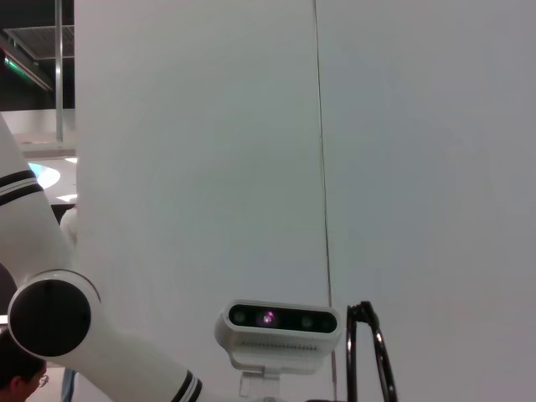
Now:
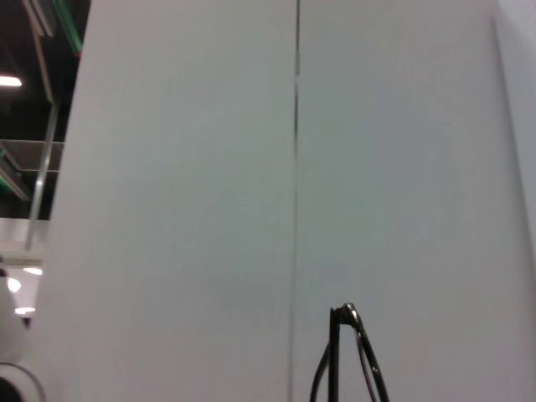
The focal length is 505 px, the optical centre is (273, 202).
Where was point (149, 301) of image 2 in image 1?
[183, 190]
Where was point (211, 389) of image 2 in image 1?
[251, 265]
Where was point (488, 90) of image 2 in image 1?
out of view
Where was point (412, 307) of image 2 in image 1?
[442, 175]
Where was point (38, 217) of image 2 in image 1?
[64, 106]
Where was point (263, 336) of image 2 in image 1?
[295, 214]
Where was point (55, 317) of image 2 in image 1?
[97, 211]
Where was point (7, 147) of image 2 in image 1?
[18, 37]
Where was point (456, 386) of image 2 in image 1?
[486, 246]
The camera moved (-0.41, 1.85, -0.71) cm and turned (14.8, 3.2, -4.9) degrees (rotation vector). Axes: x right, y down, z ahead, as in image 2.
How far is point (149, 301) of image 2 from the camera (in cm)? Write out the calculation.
Match in image 1: (183, 190)
Lens distortion: small
With the camera's turn undone = (183, 190) rotated by (-14.8, -3.2, 4.9) degrees = (146, 314)
Disparity in y = 314 - 301 = 13 px
Pixels from centre = 314 - 202 = 112 px
Depth = (focal length × move down - pixels from centre × move ahead) / disparity = (505 × 1.85 - 112 × (-0.71)) / 13 = (934.25 - (-79.52)) / 13 = 1013.77 / 13 = 78.0 cm
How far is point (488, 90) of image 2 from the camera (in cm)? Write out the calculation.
Match in image 1: out of view, so can't triangulate
Depth ≈ 88.6 cm
